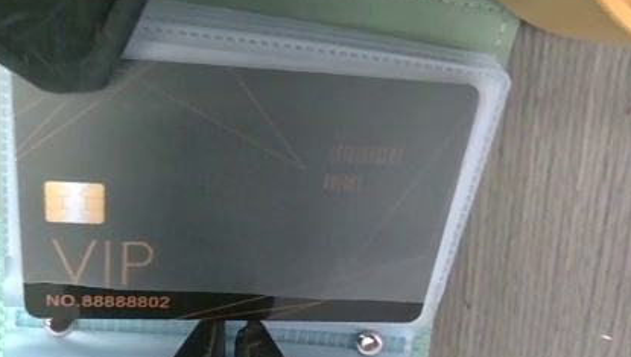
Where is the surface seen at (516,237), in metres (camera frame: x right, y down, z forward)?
(0.048, 0.015, 0.166)

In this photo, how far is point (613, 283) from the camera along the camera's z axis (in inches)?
6.97

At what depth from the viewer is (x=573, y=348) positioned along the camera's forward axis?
180 mm

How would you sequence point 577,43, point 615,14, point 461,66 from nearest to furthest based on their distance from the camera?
point 615,14 < point 461,66 < point 577,43

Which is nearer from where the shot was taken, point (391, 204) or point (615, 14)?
point (615, 14)

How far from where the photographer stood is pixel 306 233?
131mm

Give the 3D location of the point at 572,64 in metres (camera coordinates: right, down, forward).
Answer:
(0.056, -0.025, 0.157)

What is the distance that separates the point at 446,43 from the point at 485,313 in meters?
0.069

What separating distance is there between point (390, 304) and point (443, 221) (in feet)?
0.070

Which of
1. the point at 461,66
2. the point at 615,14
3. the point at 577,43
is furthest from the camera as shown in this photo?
the point at 577,43

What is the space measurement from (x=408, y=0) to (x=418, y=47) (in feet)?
0.041

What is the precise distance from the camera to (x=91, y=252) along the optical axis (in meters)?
0.122

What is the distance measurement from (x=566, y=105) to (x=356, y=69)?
62 mm

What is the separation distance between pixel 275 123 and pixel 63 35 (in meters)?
0.045

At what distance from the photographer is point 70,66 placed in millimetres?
94

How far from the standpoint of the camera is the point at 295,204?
12.9 centimetres

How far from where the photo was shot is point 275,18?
128 millimetres

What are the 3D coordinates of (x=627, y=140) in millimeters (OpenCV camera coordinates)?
(73, -8, 166)

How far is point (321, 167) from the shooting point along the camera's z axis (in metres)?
0.127

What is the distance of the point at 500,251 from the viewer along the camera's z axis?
166 millimetres

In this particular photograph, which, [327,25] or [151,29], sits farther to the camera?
[327,25]

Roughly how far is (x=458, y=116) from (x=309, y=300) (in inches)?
1.84

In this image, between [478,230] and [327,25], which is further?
[478,230]
